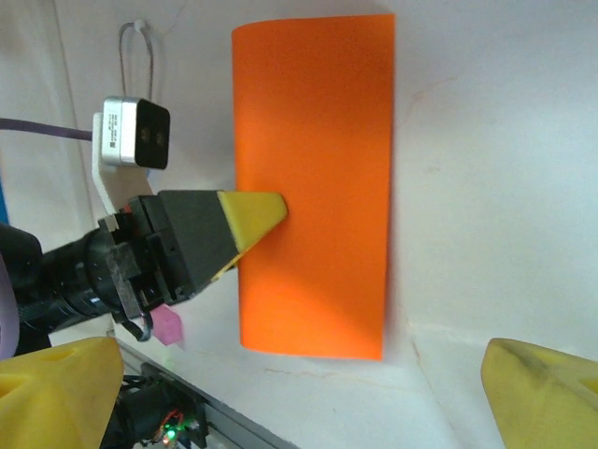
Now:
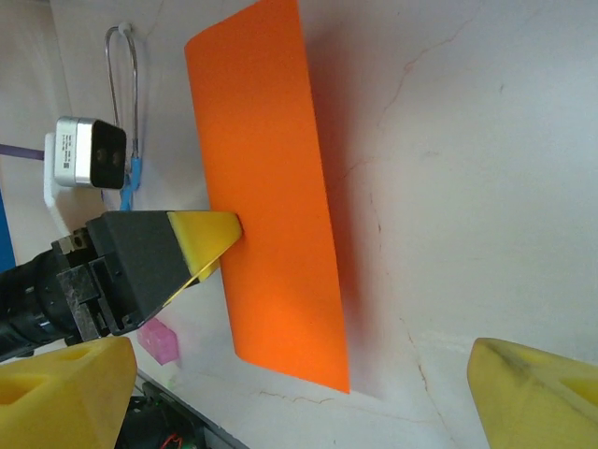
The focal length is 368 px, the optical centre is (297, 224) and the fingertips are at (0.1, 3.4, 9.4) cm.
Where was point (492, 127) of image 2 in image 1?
[485, 153]
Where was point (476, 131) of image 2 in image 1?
[472, 154]
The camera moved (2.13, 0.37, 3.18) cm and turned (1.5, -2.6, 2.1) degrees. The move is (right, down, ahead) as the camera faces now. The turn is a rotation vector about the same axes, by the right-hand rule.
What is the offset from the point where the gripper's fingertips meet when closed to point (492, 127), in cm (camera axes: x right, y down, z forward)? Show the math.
In image 1: (485, 153)
Lens distortion: small
Without the rotation = (485, 153) rotated by (-1.5, 2.6, -2.1) degrees = (503, 154)
Disparity in y = 154 - 127 = 27 px
Pixels from centre = 154 - 224 = -70 px
Depth = (focal length · move down - pixels from centre · move ahead) / disparity = (368 · 0.37 - (-70) · 3.18) / 27 = (136.16 - (-222.6)) / 27 = 358.76 / 27 = 13.3 cm
Right of the camera = (x - centre x) · depth / focal length = (492 - 297) · 13.3 / 368 = 7.0 cm
Down from the camera = (y - centre y) · depth / focal length = (127 - 224) · 13.3 / 368 = -3.5 cm
Offset = (right, down, depth) - fingertips = (7.0, -3.5, 13.3) - (0.1, 3.4, 9.4) = (6.9, -6.9, 3.9) cm
Between the fingers? no
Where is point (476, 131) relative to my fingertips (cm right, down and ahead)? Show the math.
In image 1: (472, 154)
Lens distortion: small
Without the rotation = (472, 154) rotated by (-1.5, 2.6, -2.1) degrees = (489, 156)
Disparity in y = 156 - 131 = 25 px
Pixels from centre = 156 - 224 = -68 px
Depth = (focal length · move down - pixels from centre · move ahead) / disparity = (368 · 0.37 - (-68) · 3.18) / 25 = (136.16 - (-216.24)) / 25 = 352.4 / 25 = 14.1 cm
Right of the camera = (x - centre x) · depth / focal length = (476 - 297) · 14.1 / 368 = 6.9 cm
Down from the camera = (y - centre y) · depth / focal length = (131 - 224) · 14.1 / 368 = -3.6 cm
Offset = (right, down, depth) - fingertips = (6.9, -3.6, 14.1) - (0.1, 3.4, 9.4) = (6.8, -7.0, 4.7) cm
Between the fingers? no
